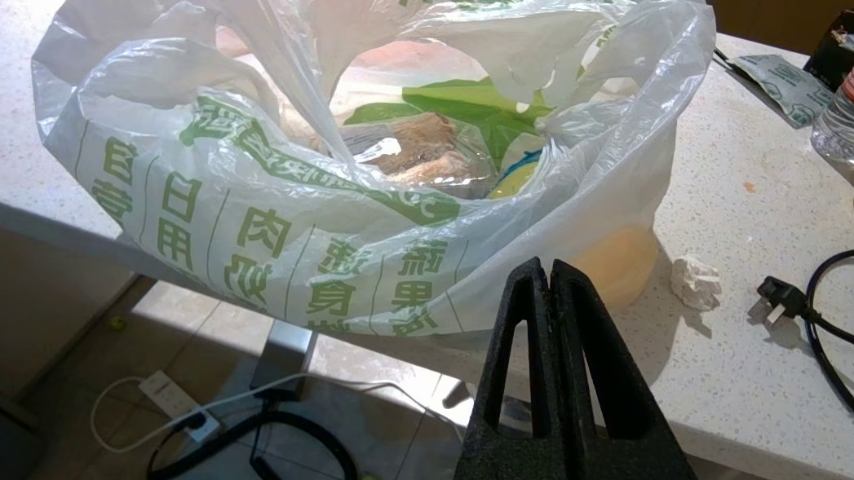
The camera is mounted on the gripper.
The estimated width of the white scrap is 39 millimetres.
The range from the camera to the bag at (357,253) is 316 millimetres.
